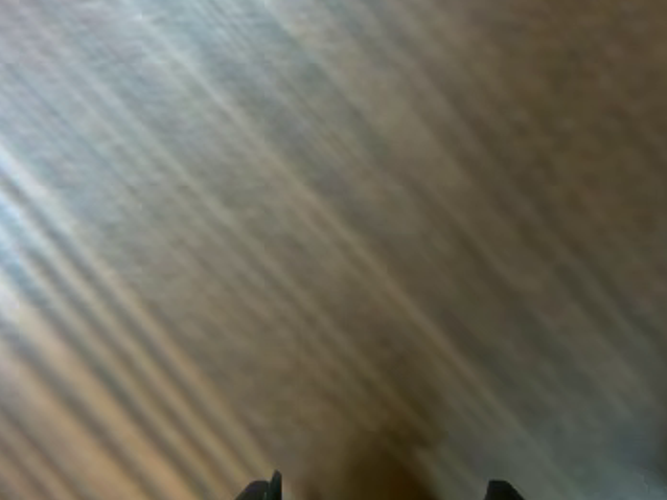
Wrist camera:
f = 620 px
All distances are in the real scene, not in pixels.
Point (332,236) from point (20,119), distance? ~2.2 in
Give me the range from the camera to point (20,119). Estimated at 4.2 in.
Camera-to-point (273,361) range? Its depth is about 4.3 in.
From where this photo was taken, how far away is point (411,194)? 4.1 in, roughly.
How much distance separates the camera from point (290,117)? 4.1 in or so.
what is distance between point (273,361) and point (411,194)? It's about 1.5 in.
